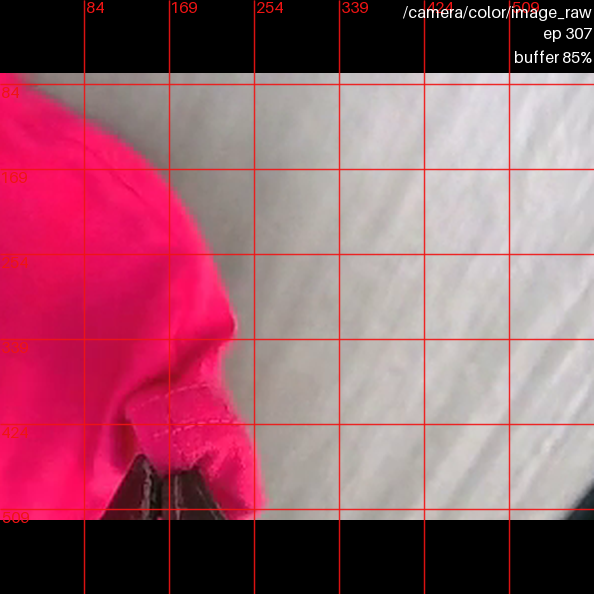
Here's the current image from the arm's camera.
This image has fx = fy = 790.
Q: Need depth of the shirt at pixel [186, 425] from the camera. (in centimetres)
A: That's 14.7 cm.
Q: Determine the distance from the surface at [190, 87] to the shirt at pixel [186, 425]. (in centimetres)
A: About 6.2 cm.
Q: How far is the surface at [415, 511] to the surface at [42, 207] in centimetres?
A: Roughly 10.5 cm in a straight line.
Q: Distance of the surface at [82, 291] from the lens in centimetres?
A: The camera is 15.0 cm from the surface at [82, 291].
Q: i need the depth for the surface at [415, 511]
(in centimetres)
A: The depth is 17.9 cm.
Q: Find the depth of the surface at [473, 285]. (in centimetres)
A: I'd say 16.1 cm.
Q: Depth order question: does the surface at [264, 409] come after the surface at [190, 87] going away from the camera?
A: yes
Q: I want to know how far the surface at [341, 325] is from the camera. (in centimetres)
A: It's 16.1 cm away.
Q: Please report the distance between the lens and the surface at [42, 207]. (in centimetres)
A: It's 14.4 cm away.
